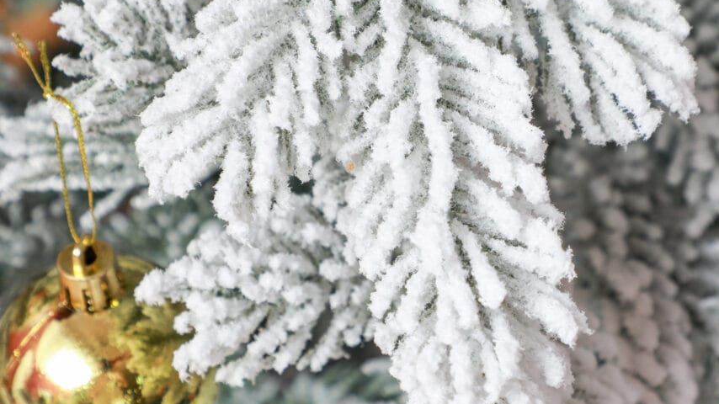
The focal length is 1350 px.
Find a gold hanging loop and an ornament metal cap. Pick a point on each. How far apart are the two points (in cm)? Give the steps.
Gold hanging loop: pixel (59, 147), depth: about 33.1 cm
Ornament metal cap: pixel (89, 275), depth: about 35.1 cm
Difference in the image plane: about 3.3 cm
Depth difference = 35.1 - 33.1 = 2.0 cm
Total distance = sqrt(difference in the image plane^2 + depth difference^2) = sqrt(3.3^2 + 2.0^2) = 3.9 cm
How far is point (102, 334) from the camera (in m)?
0.352
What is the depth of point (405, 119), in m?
0.278
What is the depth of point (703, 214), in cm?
40.8
